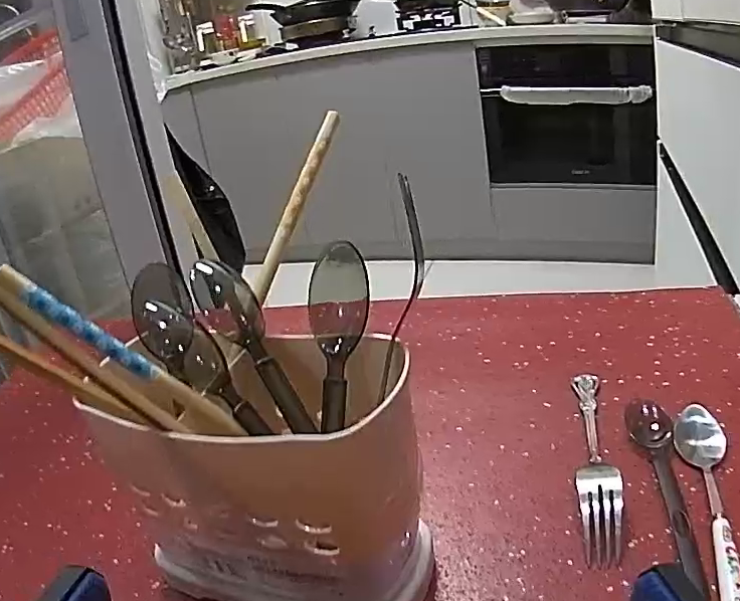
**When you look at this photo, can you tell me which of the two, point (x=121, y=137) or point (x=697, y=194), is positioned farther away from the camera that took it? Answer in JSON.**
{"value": "point (x=697, y=194)"}

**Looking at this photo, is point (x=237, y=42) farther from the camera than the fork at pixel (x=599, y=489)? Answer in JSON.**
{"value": true}

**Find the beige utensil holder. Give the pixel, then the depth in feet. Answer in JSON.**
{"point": [306, 505], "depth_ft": 0.8}

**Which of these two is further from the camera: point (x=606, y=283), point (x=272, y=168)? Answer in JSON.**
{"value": "point (x=272, y=168)"}

